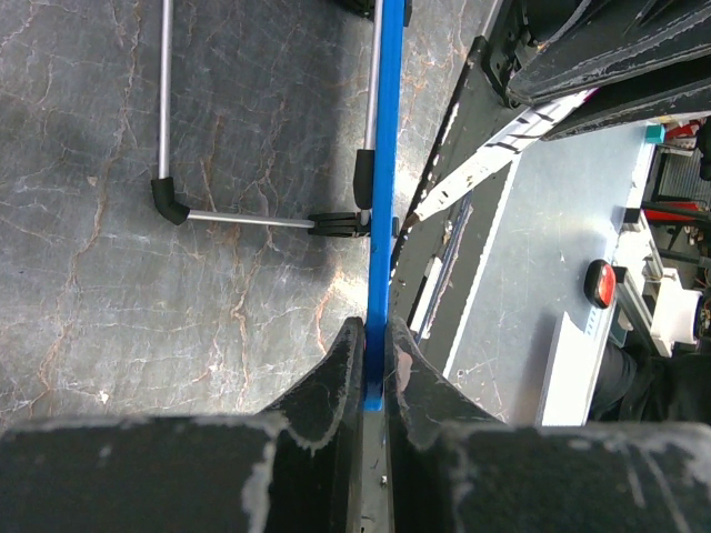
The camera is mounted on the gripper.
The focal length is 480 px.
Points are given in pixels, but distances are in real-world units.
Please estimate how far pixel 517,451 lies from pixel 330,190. approx 30.7cm
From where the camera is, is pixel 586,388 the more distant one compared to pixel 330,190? Yes.
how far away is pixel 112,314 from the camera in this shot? Roughly 24.3cm from the viewpoint.
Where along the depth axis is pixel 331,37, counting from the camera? I'd say 32.0cm.
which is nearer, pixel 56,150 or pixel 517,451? Pixel 517,451, it seems.
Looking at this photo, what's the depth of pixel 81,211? About 22.8cm from the camera.
